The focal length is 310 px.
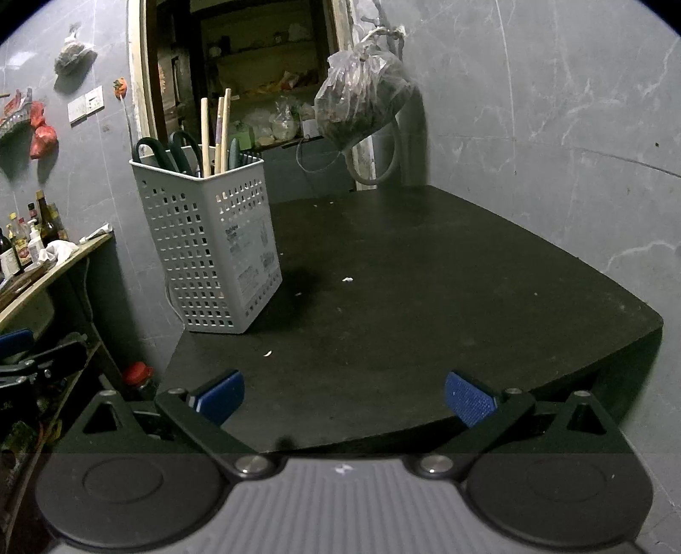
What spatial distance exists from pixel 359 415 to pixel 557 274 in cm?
28.8

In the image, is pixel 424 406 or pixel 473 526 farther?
pixel 424 406

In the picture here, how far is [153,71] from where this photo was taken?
0.776 m

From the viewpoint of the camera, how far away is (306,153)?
1267mm

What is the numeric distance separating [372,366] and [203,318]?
0.164 meters

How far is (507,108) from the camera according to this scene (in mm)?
397

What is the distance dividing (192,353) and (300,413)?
0.131 meters

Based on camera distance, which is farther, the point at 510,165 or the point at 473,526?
the point at 510,165

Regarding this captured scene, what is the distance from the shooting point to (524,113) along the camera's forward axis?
0.362m

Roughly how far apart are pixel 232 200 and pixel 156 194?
6.8cm

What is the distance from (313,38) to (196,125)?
3.527 ft

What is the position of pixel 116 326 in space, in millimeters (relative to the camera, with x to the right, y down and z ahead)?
(-985, 137, 1103)

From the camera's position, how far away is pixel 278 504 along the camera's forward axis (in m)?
0.042

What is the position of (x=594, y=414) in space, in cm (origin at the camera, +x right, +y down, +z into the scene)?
(6.9, 3.3, 6.2)

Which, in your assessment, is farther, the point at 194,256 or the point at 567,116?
the point at 567,116

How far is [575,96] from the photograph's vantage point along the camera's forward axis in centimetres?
25.1

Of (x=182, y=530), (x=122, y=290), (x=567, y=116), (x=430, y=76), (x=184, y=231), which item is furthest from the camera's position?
(x=122, y=290)

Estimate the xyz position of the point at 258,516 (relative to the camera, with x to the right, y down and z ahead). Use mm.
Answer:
(-13, 34, 39)

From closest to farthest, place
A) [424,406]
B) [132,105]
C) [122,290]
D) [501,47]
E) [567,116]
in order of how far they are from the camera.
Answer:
[424,406], [567,116], [501,47], [132,105], [122,290]

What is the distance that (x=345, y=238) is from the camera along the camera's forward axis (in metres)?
0.478

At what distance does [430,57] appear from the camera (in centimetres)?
57.8

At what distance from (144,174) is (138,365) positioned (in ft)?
4.211

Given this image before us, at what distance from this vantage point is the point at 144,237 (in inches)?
38.22
